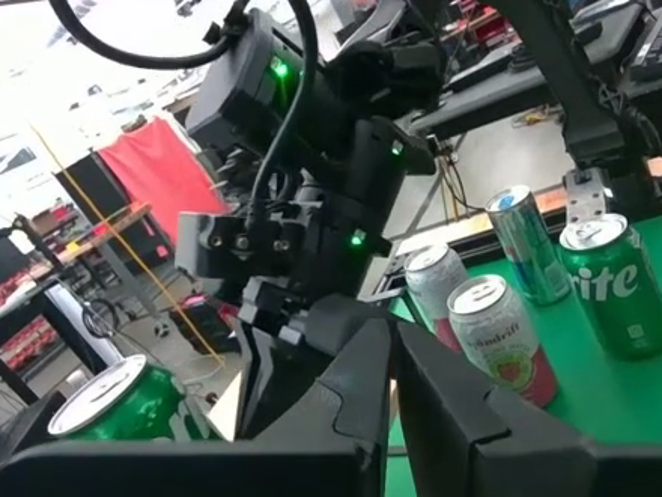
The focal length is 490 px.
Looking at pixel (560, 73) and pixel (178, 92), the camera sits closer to pixel (560, 73).
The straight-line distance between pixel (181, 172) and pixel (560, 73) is 5.32 m.
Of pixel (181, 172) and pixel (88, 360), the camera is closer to pixel (88, 360).
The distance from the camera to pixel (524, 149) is 3.39 m.
